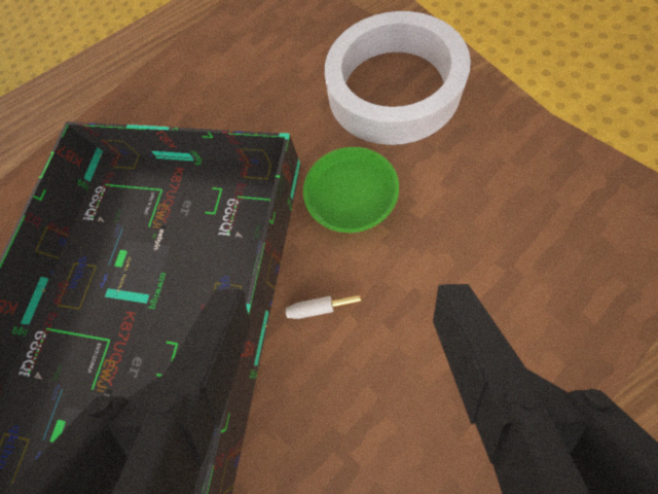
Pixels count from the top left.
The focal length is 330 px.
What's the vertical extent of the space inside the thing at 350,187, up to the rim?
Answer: 0.008 meters
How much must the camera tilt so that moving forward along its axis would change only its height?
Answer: 20 degrees
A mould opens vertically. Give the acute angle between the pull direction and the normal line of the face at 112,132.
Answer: 89 degrees
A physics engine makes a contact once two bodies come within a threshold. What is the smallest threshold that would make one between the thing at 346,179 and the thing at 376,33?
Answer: 0.013 meters
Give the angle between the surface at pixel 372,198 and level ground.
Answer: 0 degrees
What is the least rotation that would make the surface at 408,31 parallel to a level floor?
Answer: 90 degrees
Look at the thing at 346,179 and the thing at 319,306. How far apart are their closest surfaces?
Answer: 0.039 meters
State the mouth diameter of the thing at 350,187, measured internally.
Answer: 0.059 meters
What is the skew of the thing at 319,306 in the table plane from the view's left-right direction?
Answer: 10 degrees
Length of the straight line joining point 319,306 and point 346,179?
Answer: 0.091 meters
